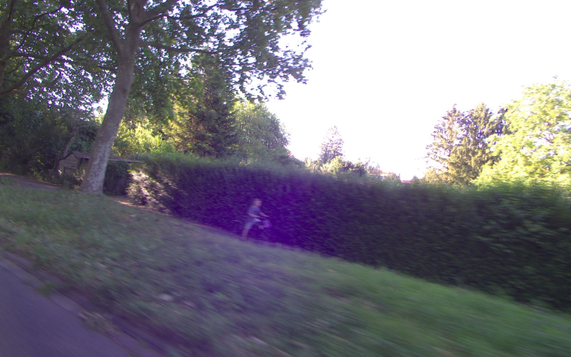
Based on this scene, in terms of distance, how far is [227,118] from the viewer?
42.1 m

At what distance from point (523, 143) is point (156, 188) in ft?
110

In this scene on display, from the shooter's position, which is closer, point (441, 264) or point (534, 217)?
point (534, 217)

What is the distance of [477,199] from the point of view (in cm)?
855

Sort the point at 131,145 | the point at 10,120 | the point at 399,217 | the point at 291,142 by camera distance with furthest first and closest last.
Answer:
the point at 291,142 > the point at 131,145 > the point at 10,120 > the point at 399,217

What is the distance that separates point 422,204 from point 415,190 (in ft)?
1.58

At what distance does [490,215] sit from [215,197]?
9773 mm

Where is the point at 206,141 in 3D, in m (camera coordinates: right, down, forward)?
(-9.54, -4.26, 38.13)

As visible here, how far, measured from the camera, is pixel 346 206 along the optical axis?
10372 millimetres

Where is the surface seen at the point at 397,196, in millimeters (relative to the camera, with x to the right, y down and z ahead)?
(3530, 552, 9786)

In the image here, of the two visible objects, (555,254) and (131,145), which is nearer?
(555,254)

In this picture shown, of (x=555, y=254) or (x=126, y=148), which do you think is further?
(x=126, y=148)

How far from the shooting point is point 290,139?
249 ft

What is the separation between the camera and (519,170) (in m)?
32.6

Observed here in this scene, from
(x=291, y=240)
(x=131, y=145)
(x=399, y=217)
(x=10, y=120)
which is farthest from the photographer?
(x=131, y=145)

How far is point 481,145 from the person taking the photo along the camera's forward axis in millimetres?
52901

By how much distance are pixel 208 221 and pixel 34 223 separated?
773 cm

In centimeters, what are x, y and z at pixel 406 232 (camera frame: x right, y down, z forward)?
(360, 154, 924)

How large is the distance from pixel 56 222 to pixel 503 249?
33.6ft

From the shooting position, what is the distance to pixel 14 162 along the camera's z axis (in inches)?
1072

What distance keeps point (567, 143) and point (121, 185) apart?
3664 cm

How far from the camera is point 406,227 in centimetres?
922

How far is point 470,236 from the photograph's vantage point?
8.39m
